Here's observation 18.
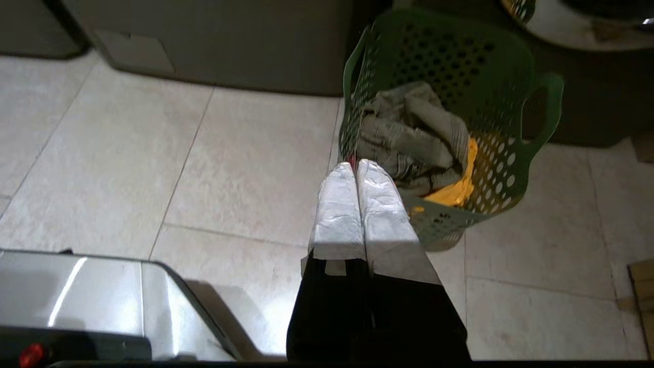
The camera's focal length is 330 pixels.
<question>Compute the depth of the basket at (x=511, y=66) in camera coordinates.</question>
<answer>606 mm</answer>
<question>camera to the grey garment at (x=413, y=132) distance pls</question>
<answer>637 mm</answer>
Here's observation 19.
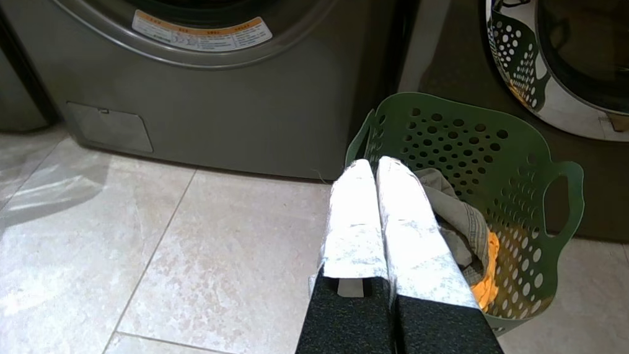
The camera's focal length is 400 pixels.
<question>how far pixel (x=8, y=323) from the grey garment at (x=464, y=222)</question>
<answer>786 mm</answer>
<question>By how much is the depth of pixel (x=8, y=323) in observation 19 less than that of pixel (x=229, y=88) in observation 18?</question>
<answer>177 mm</answer>
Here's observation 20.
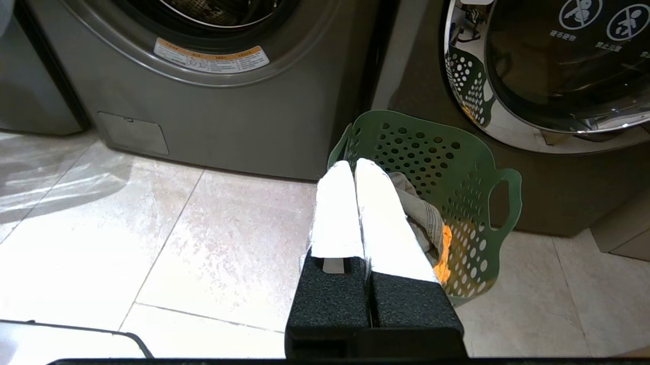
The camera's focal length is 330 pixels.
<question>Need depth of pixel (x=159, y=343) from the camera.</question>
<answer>636 mm</answer>
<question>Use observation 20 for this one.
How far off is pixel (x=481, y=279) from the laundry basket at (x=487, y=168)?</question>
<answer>225 mm</answer>
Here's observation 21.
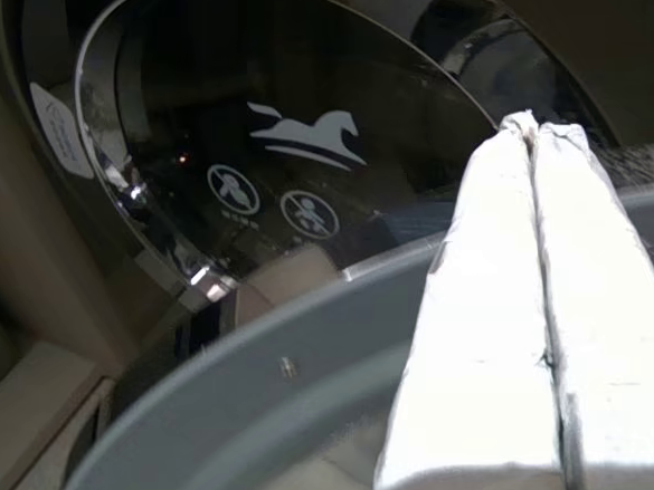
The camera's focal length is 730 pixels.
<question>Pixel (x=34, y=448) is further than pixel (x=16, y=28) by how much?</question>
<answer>617 mm</answer>
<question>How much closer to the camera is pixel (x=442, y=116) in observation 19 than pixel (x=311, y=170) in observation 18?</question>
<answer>111 mm</answer>
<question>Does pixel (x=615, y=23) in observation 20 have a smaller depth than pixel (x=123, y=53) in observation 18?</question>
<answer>yep</answer>
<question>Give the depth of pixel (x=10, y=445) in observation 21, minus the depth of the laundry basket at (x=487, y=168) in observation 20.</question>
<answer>553 mm</answer>
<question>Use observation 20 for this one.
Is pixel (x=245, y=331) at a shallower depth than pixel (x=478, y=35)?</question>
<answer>nope</answer>
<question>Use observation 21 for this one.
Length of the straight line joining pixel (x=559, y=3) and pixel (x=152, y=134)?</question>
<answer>388 mm</answer>
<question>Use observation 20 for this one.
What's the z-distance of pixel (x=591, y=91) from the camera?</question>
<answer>592 mm</answer>
